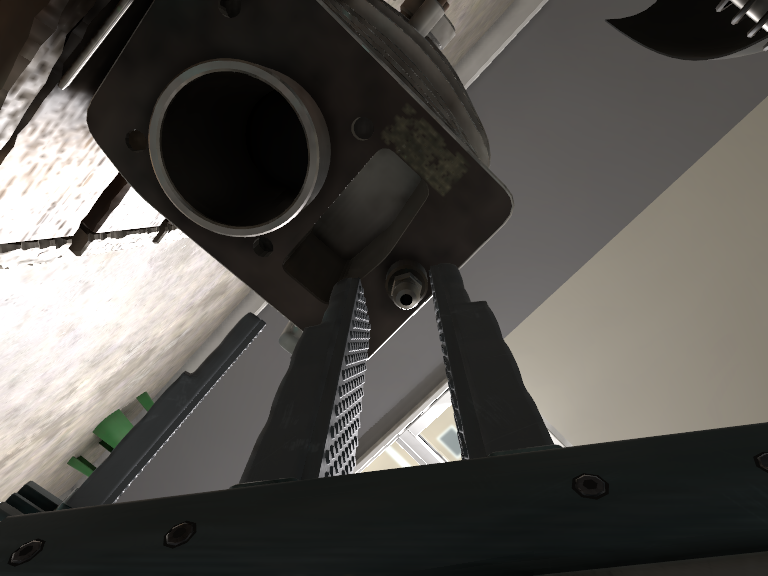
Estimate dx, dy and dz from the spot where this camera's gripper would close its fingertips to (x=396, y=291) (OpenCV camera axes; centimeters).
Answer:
(-0.1, -0.3, 0.3)

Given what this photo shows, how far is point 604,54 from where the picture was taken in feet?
6.661

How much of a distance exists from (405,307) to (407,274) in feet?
0.057

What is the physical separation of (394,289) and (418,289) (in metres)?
0.010

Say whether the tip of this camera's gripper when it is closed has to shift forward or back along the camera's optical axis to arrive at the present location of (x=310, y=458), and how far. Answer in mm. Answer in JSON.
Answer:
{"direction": "back", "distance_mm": 108}

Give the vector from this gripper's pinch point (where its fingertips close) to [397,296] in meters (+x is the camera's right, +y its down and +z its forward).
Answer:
(-0.001, 0.000, 0.002)

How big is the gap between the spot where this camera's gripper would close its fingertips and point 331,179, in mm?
62

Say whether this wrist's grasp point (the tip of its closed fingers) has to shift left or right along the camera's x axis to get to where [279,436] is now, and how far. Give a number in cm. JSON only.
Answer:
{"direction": "left", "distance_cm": 2.9}

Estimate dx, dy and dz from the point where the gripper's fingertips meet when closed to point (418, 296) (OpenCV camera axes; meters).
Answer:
(0.008, 0.000, 0.003)

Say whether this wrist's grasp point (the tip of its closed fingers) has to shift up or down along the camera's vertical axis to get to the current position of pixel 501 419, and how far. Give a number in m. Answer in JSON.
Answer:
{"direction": "down", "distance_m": 0.023}

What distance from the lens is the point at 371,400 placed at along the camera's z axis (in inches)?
94.26

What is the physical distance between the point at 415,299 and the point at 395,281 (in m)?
0.015

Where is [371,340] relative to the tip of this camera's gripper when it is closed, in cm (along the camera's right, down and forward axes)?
(-1.3, 2.2, 4.0)

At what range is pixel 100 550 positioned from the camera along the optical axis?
2.82 inches

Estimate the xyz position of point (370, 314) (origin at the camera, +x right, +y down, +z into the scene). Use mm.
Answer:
(-7, 13, 243)

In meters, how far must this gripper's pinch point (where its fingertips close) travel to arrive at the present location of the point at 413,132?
0.072

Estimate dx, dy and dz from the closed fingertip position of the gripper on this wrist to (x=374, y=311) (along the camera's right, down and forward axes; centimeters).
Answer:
(-1.1, 0.7, 3.5)

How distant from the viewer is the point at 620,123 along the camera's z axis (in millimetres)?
2062

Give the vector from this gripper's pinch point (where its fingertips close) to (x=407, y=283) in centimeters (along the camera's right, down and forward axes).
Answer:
(0.4, -0.6, 0.3)

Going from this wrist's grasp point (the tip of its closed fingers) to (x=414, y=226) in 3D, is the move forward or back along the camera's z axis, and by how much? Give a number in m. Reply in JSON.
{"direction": "forward", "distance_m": 0.020}
